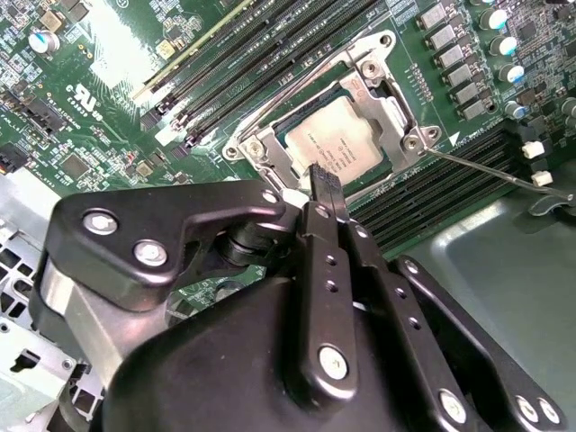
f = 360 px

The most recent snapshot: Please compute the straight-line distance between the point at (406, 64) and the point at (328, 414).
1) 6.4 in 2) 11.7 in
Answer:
1
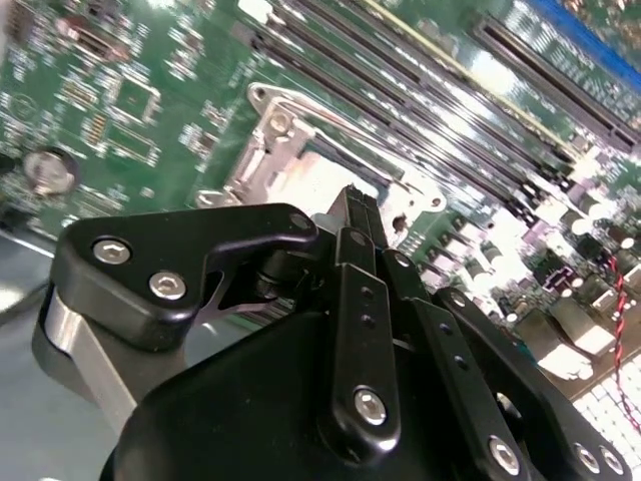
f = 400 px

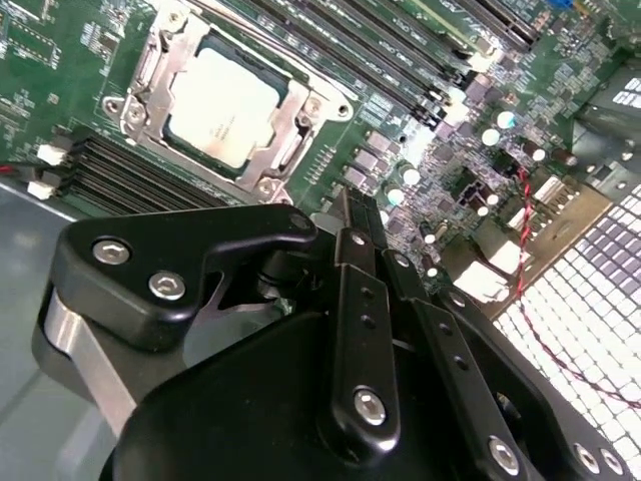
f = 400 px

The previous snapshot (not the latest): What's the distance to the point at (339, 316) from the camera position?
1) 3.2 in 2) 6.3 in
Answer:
1
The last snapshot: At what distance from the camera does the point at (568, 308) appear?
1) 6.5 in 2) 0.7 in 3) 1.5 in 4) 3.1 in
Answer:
1
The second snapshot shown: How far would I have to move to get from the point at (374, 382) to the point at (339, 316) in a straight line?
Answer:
0.6 in
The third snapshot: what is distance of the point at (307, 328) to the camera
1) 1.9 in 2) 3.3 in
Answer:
2
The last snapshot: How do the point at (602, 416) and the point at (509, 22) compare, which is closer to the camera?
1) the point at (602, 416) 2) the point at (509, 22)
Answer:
1
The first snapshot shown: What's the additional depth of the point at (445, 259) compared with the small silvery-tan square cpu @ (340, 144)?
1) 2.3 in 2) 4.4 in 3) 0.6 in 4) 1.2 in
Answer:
4
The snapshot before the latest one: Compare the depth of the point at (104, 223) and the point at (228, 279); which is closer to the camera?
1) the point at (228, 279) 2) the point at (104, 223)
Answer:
2
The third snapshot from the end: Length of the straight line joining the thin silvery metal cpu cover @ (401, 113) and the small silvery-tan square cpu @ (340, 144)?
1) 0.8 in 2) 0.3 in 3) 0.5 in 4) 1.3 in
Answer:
4
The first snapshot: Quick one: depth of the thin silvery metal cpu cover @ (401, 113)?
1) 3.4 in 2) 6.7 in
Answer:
2
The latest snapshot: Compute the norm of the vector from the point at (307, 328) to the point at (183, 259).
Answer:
1.2 in
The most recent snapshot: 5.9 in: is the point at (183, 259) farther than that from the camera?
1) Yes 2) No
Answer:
2
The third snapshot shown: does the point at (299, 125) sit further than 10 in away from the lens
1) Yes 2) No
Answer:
2
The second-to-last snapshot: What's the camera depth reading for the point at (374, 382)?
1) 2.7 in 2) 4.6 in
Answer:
1
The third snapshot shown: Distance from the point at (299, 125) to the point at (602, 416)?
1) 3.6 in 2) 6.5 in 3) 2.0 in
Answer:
2
